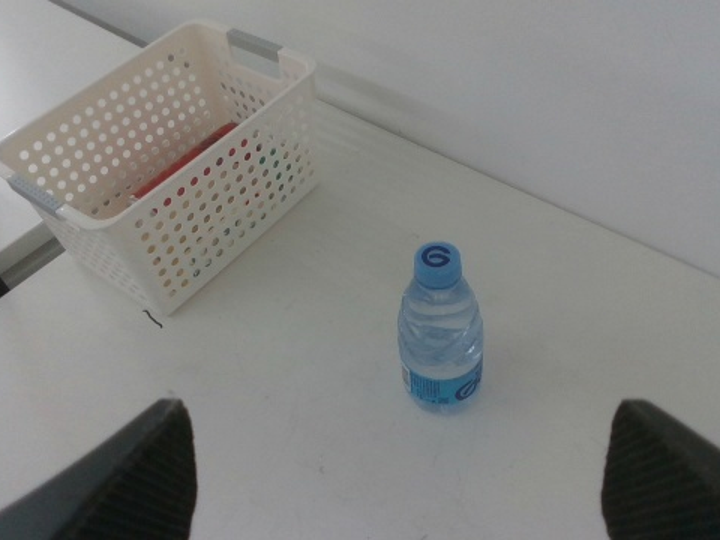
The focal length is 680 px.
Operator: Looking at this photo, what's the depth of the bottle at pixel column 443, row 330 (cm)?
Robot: 47.5 centimeters.
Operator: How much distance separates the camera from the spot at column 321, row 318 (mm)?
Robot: 626 millimeters.
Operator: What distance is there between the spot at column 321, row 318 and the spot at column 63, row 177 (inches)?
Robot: 11.7 inches.
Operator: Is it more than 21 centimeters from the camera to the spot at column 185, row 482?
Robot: No.
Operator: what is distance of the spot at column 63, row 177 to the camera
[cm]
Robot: 67.8 centimeters.
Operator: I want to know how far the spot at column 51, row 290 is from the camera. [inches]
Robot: 27.0 inches.
